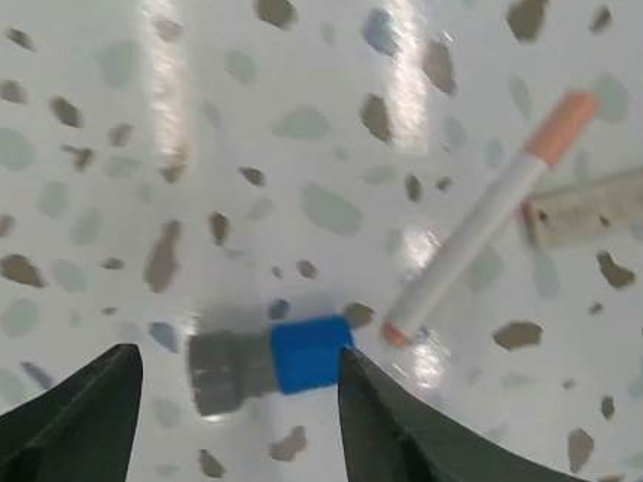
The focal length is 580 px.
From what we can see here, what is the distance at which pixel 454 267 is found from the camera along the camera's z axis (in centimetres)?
24.2

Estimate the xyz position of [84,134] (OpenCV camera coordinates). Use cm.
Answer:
(-9.5, -4.2, 22.5)

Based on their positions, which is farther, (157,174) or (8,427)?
(157,174)

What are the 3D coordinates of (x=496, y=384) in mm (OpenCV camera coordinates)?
(75, 62, 255)

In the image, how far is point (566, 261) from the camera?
0.250 metres

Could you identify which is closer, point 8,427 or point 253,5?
point 8,427

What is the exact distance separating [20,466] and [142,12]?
19.2cm

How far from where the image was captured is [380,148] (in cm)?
23.6

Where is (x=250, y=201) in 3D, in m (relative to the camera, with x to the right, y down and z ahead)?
(-0.029, -0.016, 0.234)

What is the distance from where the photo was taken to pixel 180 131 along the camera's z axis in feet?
0.748

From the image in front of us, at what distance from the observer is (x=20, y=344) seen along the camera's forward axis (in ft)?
0.768

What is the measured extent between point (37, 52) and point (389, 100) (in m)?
0.139

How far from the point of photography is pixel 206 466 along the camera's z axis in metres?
0.249

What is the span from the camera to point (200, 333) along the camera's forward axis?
240 mm

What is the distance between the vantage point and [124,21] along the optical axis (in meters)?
0.220

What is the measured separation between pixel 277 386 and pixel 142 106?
122 mm

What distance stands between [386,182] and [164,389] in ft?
0.419

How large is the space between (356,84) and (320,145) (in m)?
0.027

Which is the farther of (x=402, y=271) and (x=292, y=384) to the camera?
(x=402, y=271)

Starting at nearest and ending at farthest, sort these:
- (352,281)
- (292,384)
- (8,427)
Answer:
1. (8,427)
2. (292,384)
3. (352,281)

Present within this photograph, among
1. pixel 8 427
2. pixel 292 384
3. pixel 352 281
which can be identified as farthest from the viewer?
pixel 352 281

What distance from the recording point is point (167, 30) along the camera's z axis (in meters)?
0.222

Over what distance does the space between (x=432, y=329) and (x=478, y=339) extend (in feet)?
0.067
